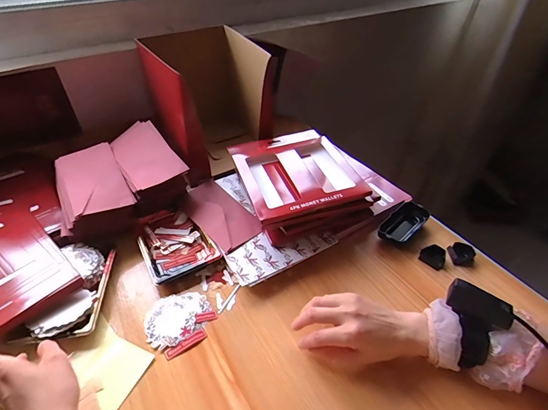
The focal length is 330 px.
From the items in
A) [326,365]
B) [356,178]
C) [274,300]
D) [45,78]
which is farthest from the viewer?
[45,78]

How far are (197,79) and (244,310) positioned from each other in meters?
0.58

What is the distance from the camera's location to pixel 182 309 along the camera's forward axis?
0.49 meters

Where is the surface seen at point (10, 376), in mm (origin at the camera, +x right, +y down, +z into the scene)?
(-261, 170, 328)

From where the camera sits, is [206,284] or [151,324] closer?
[151,324]

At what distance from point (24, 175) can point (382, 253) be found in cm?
73.3

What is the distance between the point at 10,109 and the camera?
0.66 metres

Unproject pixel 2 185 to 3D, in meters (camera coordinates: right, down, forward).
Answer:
(-0.545, -0.039, 0.664)

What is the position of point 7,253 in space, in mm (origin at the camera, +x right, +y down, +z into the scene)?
(-420, 77, 521)

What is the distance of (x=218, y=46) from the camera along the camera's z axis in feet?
2.56

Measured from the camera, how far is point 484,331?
39.7 centimetres

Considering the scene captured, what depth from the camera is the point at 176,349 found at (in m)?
0.45

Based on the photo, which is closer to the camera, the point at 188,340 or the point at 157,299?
the point at 188,340

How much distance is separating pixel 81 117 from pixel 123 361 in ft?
1.81

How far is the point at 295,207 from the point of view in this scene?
52.7cm

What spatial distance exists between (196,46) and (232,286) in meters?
0.57

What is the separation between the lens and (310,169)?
0.61 metres

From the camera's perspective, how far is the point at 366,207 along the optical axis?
1.915 feet

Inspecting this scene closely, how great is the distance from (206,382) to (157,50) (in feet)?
2.31

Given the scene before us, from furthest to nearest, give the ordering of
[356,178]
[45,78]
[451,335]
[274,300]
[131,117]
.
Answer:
[131,117]
[45,78]
[356,178]
[274,300]
[451,335]

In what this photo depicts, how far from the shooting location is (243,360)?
1.441 ft

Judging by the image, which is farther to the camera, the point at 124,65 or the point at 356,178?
the point at 124,65

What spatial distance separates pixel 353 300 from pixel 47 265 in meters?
0.45
